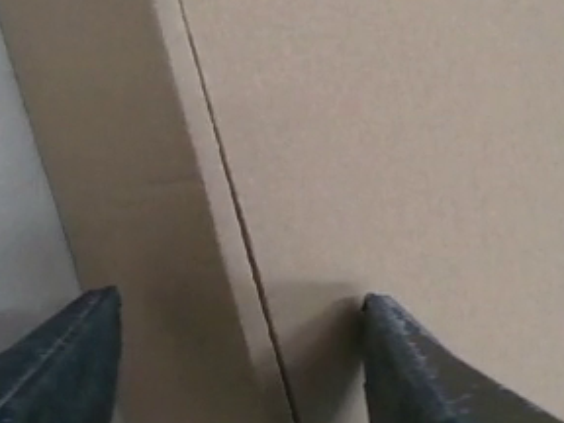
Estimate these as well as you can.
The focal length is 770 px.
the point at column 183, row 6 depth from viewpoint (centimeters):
12.9
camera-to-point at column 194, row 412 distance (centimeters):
15.6
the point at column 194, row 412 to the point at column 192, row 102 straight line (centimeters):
6.5
